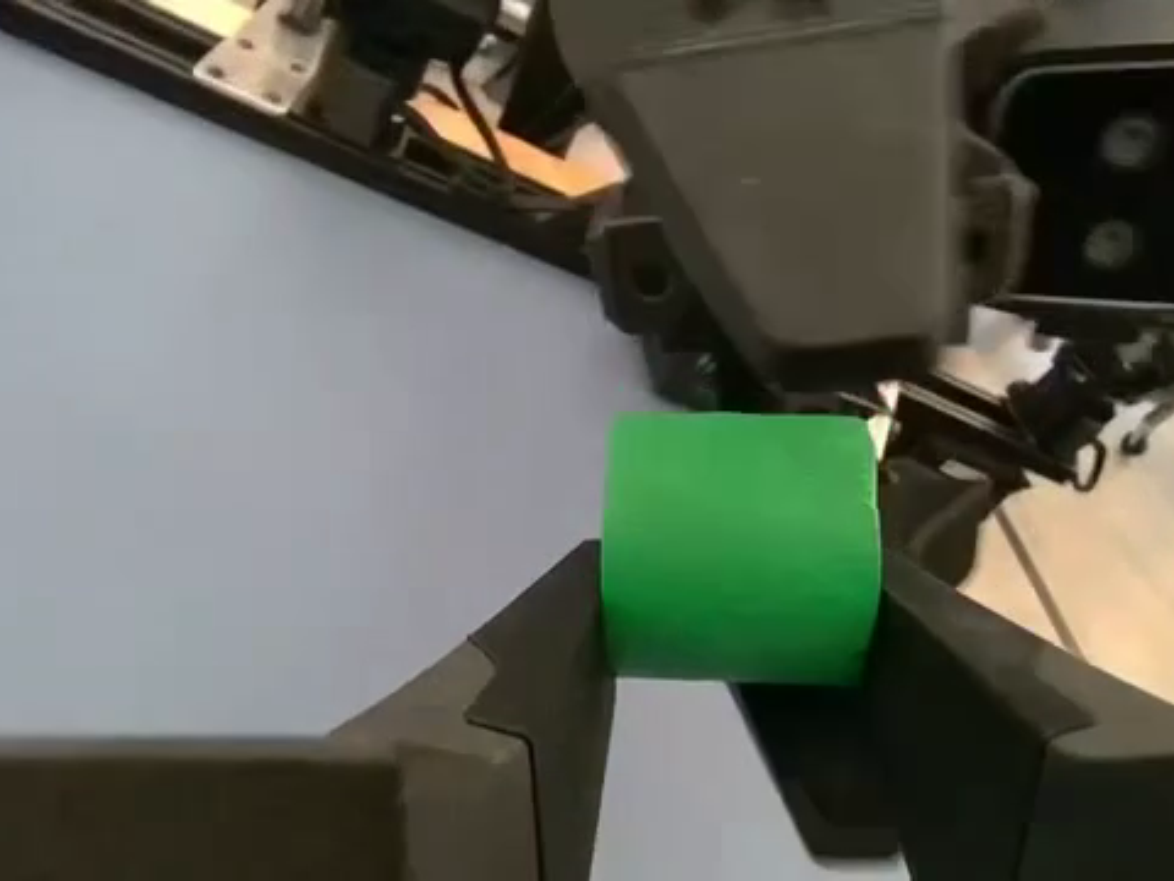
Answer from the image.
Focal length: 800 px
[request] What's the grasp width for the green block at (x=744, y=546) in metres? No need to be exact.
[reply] 0.03m.
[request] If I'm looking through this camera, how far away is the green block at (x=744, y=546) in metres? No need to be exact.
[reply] 0.09m.
